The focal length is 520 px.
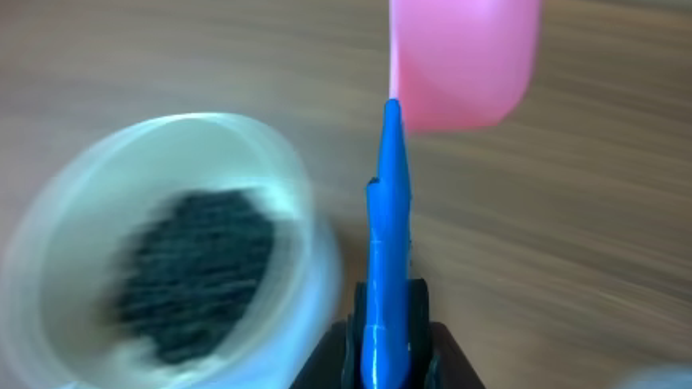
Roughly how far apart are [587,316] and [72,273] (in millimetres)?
321

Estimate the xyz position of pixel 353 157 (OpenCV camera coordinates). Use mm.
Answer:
(7, -30, 405)

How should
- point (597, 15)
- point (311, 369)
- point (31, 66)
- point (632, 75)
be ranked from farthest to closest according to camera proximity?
point (31, 66)
point (597, 15)
point (632, 75)
point (311, 369)

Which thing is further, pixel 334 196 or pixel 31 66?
pixel 31 66

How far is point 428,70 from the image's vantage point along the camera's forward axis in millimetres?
121

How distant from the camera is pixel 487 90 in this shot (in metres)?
0.12

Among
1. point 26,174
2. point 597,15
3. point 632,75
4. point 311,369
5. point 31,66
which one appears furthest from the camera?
point 31,66

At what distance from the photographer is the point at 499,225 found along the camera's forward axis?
35.0cm

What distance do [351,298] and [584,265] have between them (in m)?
0.15

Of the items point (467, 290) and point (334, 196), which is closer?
point (467, 290)

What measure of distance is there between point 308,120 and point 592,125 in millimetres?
223

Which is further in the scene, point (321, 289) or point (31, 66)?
point (31, 66)

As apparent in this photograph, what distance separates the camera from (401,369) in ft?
0.25

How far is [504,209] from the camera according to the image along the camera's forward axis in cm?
35.4

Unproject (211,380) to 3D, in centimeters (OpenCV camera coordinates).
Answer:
(-7.9, 11.0, 32.3)

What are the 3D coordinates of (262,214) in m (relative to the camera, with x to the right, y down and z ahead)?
(-0.054, 0.013, 0.350)

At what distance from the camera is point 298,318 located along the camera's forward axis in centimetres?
33.7

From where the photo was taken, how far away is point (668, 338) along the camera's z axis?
293 mm

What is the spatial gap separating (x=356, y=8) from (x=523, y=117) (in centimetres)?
19.6

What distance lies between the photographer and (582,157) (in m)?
0.35

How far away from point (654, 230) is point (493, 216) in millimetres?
103

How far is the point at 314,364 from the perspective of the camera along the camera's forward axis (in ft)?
0.25

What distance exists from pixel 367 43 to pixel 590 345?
0.30 m
